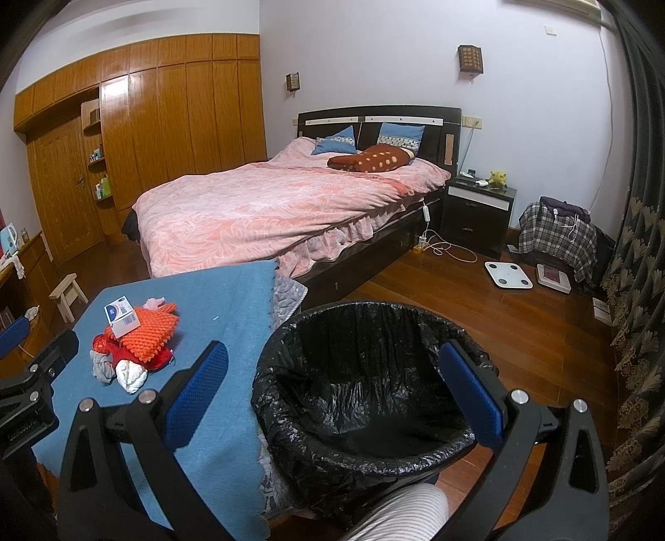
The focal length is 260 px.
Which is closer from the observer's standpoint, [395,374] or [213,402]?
[213,402]

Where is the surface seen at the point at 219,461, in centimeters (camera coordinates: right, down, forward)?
(-14.0, 22.9, 22.5)

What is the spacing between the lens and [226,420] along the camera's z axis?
0.278 meters

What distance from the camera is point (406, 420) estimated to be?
40.5cm

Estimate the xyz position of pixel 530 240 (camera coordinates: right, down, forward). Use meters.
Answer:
(1.338, -0.222, 1.350)

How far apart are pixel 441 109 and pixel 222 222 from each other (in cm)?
184.2

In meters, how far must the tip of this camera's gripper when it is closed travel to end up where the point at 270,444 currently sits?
0.216

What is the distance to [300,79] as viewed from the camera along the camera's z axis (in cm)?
238.6

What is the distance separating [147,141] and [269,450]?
130.31 inches

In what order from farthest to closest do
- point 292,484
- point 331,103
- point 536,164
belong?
point 331,103 → point 536,164 → point 292,484

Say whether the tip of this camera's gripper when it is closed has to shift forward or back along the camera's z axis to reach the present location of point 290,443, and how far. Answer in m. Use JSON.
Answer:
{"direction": "forward", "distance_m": 0.091}

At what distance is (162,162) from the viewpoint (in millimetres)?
2355

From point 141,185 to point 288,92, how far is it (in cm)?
215.1

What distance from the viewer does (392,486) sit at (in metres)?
0.194

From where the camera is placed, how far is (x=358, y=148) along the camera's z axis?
7.145ft

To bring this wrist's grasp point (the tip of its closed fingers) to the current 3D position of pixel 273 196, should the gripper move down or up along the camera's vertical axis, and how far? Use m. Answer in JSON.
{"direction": "up", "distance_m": 0.383}

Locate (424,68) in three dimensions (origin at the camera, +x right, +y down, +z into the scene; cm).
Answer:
(74.8, -169.3, 150.6)

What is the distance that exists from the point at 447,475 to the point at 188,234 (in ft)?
3.697

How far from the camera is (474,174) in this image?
5.497ft

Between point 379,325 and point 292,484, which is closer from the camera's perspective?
point 292,484

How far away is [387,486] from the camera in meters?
0.191

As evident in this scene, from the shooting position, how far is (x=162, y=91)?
1.913 meters

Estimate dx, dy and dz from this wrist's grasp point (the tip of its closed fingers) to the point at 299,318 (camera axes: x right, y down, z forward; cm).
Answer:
(-5.9, 3.9, 29.0)

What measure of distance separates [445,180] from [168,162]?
302.0cm

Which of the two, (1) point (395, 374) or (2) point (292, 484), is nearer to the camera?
(2) point (292, 484)

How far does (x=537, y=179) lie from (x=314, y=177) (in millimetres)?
1601

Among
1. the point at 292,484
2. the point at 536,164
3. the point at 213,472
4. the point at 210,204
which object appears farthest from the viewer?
the point at 536,164
